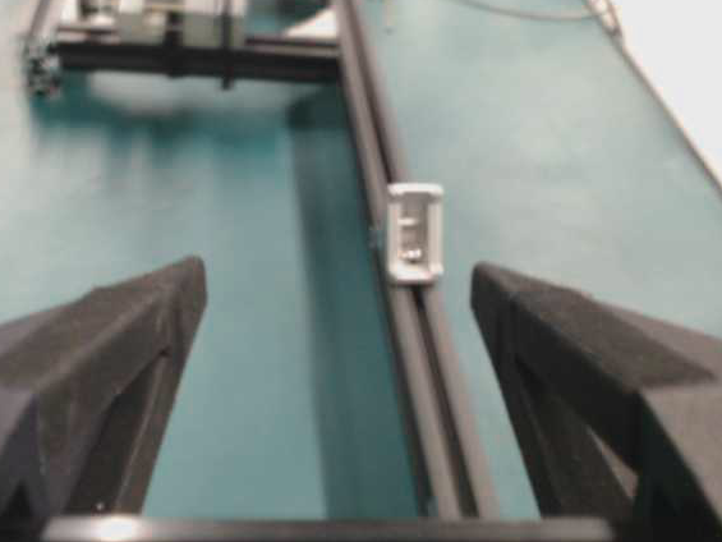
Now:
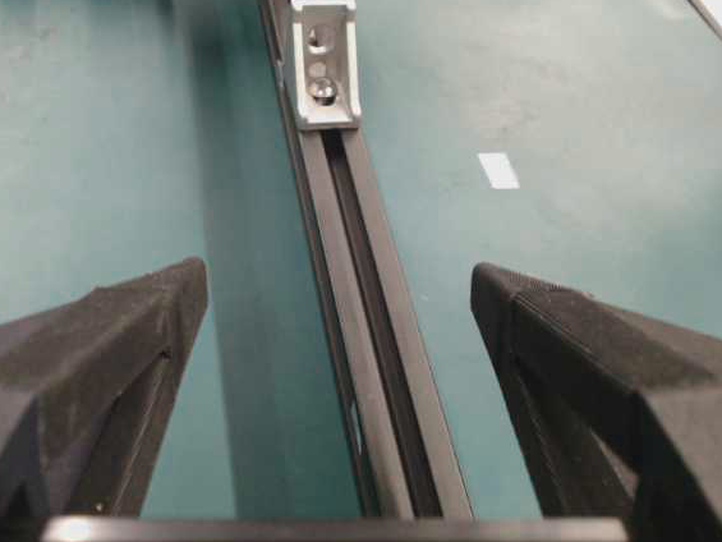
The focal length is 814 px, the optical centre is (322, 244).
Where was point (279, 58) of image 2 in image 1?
[372, 225]
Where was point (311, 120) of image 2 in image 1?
[398, 277]
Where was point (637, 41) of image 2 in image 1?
[661, 212]
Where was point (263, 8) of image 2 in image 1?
[359, 181]
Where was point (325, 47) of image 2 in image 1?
[411, 220]
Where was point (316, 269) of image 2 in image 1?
[401, 392]
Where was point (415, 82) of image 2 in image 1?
[477, 241]
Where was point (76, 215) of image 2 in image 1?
[212, 339]
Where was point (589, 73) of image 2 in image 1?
[620, 238]
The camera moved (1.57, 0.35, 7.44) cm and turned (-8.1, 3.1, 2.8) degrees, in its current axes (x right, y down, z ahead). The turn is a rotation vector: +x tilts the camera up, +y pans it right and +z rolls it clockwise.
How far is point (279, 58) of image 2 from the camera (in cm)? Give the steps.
Match in image 1: (372, 225)
Lens distortion: small
Without the rotation = (372, 225) rotated by (8.1, -3.1, -2.8) degrees = (324, 107)
Parallax in y = 107 - 58 = 49 px
Pixels from centre = 107 - 244 = -137 px
Depth = (focal length × move down - pixels from centre × move ahead) / parallax = (814 × 0.35 - (-137) × 7.44) / 49 = (284.9 - (-1019.28)) / 49 = 1304.18 / 49 = 26.6 cm
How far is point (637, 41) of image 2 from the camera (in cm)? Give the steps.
Match in image 1: (661, 212)
Lens distortion: small
Without the rotation = (661, 212) rotated by (8.1, -3.1, -2.8) degrees = (611, 82)
Parallax in y = 82 - 41 = 41 px
Pixels from centre = 82 - 244 = -162 px
Depth = (focal length × move down - pixels from centre × move ahead) / parallax = (814 × 0.35 - (-162) × 7.44) / 41 = (284.9 - (-1205.28)) / 41 = 1490.18 / 41 = 36.3 cm
